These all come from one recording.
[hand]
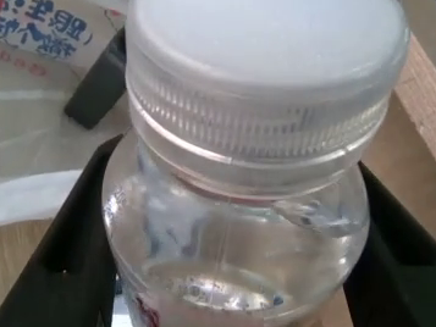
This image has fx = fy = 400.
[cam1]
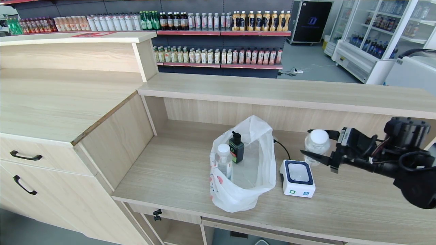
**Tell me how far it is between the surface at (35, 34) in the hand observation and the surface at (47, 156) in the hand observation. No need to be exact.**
127 mm

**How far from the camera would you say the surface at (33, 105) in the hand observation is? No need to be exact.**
354 mm

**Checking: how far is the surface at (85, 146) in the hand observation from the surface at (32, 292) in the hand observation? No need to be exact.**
312 mm

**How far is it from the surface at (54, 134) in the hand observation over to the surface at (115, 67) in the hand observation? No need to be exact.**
89 mm

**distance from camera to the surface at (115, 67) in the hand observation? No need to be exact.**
321 mm

